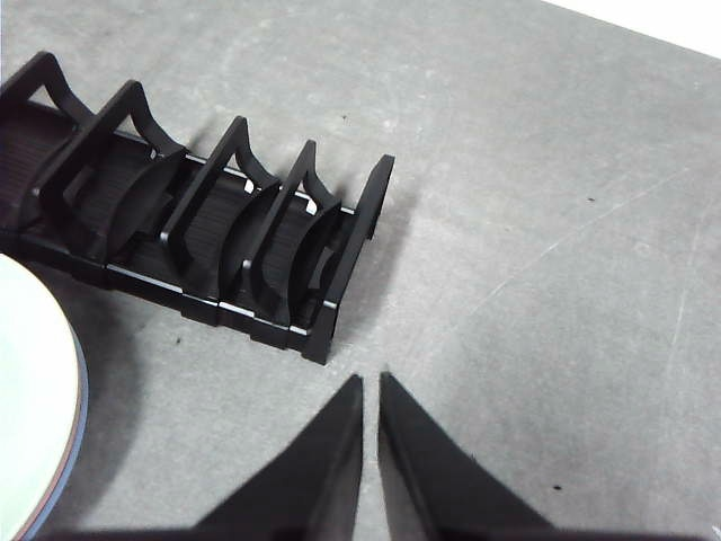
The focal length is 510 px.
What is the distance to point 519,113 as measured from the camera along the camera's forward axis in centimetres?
48.8

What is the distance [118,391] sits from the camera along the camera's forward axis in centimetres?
29.8

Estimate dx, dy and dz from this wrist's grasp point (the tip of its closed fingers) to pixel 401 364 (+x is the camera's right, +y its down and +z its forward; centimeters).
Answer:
(2.0, 3.3, 21.0)

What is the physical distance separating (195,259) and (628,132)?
0.423m

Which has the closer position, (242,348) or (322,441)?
(322,441)

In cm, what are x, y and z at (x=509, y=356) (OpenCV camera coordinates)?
(9.6, 6.0, 34.8)

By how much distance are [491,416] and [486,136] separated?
25.7 cm

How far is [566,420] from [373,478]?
0.432 ft

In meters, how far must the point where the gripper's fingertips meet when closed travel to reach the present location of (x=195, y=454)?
0.205

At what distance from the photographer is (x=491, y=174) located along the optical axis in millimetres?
439

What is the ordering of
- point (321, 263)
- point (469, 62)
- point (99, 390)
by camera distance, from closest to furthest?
point (99, 390)
point (321, 263)
point (469, 62)

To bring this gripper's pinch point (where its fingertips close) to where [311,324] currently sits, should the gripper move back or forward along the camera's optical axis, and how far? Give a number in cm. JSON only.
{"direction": "forward", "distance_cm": 18.0}

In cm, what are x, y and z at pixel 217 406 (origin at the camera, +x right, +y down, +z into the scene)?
(-9.0, 8.1, 30.2)

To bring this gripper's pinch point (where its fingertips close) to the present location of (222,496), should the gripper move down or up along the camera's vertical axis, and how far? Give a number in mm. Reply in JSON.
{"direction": "down", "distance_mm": 94}

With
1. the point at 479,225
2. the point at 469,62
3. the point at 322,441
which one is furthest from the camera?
the point at 469,62

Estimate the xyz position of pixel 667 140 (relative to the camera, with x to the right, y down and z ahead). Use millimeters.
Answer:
(291, -126, 500)

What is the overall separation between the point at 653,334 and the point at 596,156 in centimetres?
18.0

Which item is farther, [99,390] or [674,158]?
[674,158]

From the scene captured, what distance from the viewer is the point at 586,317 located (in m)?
0.375

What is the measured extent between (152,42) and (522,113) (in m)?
0.347

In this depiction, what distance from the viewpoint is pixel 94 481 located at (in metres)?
0.272

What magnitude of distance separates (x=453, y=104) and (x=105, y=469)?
15.78 inches

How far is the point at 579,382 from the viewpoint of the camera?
34.6cm

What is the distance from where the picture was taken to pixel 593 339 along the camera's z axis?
366 millimetres

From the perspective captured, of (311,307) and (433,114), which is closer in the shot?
(311,307)

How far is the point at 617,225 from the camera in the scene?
429 mm

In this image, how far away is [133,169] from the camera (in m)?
0.362
